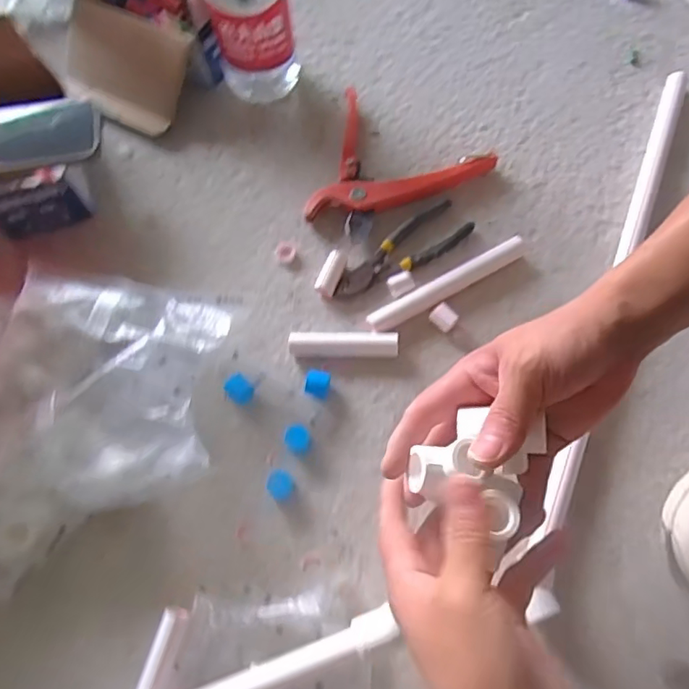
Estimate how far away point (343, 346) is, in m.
0.523
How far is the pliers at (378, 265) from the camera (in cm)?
56.6
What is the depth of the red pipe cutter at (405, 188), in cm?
59.3
